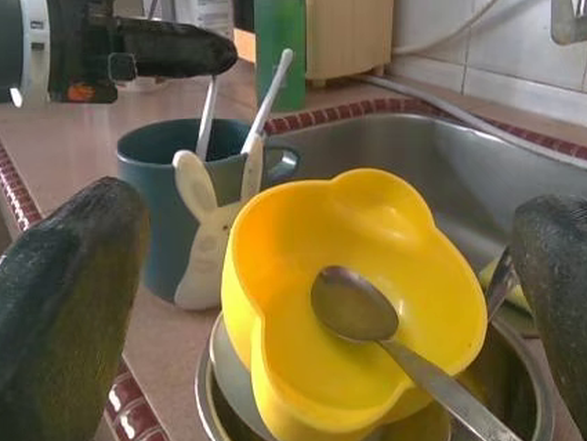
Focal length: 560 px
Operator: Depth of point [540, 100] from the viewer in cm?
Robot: Roughly 65.3 cm.
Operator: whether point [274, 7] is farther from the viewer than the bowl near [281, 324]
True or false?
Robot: true
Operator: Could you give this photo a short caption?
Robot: A robot gripper reaches toward a yellow flower-shaped bowl with a spoon in it beside a kitchen sink.
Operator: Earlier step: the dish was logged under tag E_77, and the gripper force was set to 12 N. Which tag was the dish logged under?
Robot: Tag E_77
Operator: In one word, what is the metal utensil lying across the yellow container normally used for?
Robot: Eating
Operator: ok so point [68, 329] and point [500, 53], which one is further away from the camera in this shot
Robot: Point [500, 53], by depth.
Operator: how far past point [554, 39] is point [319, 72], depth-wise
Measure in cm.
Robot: Estimated 17.6 cm.
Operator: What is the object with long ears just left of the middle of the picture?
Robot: It is a pale rabbit-shaped figure on the side of a mug.
